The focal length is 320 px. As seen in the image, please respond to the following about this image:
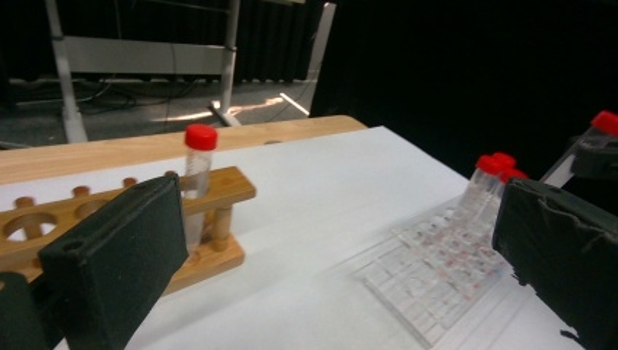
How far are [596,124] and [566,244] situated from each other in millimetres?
245

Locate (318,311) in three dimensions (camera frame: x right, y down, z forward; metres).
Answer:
(0.009, 0.115, 0.266)

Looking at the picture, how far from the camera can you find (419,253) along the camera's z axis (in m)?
0.25

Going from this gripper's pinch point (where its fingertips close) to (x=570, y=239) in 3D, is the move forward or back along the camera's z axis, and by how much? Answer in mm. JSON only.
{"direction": "back", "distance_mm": 47}

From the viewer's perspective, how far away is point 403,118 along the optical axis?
4.564 ft

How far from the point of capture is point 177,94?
1941 millimetres

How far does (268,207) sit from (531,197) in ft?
1.00

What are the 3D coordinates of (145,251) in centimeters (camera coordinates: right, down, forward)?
(-3.5, 1.6, 6.7)

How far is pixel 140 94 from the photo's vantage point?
5.990 feet

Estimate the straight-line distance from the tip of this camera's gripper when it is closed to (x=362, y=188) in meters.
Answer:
0.34

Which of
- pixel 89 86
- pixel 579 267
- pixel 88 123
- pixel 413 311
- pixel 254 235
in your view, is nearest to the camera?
pixel 579 267

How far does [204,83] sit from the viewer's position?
2.18 meters

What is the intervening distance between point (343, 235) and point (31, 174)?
13.65 inches

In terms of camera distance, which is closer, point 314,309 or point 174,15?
point 314,309

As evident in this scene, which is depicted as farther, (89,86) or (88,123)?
(89,86)

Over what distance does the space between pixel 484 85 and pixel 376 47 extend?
537 millimetres

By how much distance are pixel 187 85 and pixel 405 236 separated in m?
2.13

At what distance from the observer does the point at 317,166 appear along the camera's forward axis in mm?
462

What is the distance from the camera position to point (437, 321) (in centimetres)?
28.2

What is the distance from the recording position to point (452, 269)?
9.61 inches

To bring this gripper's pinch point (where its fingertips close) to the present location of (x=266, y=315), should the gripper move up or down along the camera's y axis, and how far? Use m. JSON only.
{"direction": "down", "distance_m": 0.106}

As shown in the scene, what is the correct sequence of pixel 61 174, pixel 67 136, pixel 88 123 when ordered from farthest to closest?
pixel 88 123 > pixel 67 136 > pixel 61 174

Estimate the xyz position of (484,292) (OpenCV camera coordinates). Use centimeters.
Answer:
(18.7, 12.4, 33.1)

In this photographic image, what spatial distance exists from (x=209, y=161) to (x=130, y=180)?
0.237 ft

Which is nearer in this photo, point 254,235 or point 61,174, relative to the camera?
point 254,235

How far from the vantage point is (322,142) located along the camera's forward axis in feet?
1.75

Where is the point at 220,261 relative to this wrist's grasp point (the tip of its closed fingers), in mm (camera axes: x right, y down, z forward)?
(-84, 67, 154)
